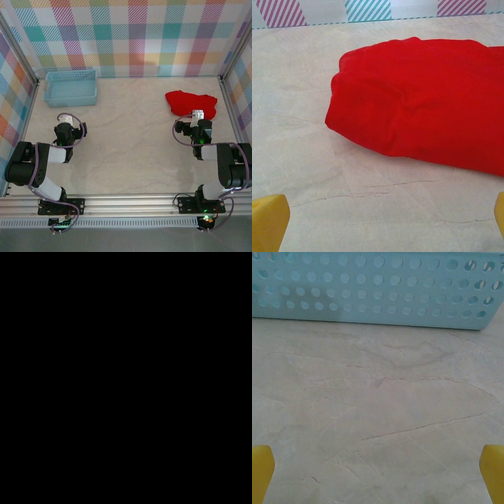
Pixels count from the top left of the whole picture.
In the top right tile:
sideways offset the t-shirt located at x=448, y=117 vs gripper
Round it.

Taken left-right from the claw, the t-shirt located at x=448, y=117 is located 2in to the right.

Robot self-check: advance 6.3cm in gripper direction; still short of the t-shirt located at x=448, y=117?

yes

